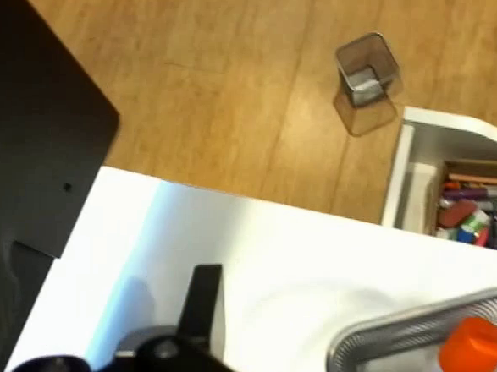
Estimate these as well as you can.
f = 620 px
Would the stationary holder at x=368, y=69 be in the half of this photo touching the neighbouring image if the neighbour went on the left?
no
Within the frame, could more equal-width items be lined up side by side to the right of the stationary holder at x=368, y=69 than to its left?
no
